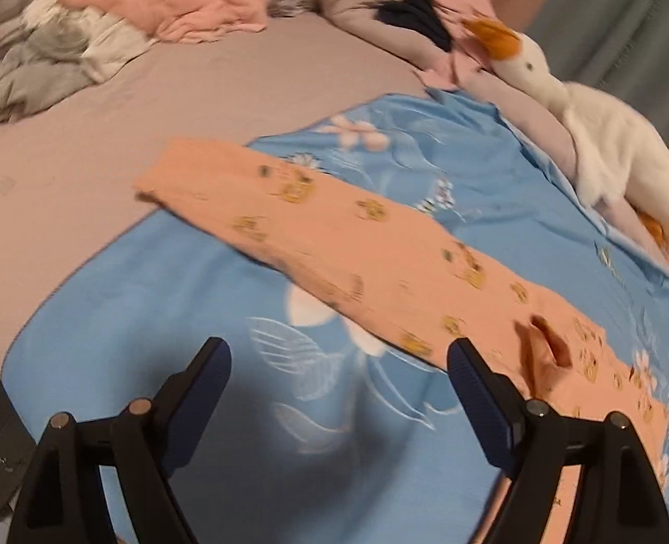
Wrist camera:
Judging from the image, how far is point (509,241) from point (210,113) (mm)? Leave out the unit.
353
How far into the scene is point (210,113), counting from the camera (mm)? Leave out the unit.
278
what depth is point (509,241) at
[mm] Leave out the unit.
318
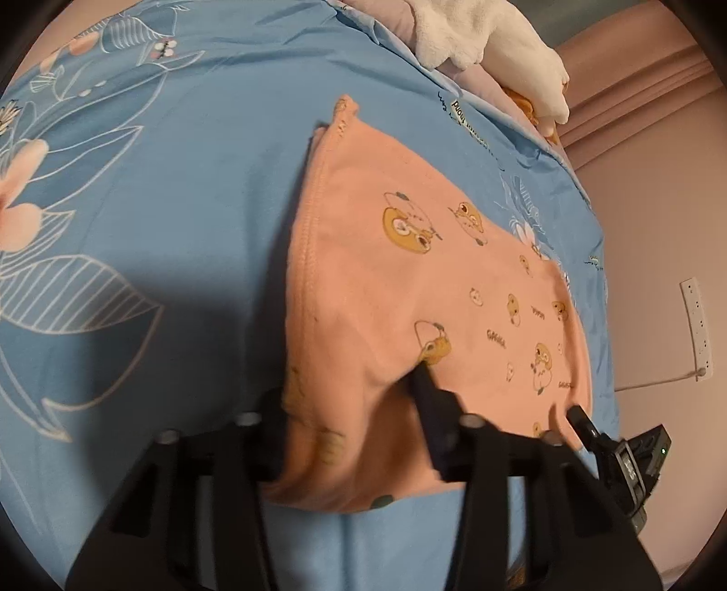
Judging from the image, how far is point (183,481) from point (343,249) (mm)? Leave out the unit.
103
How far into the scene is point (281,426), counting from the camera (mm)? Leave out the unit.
78
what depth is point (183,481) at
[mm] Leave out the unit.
54
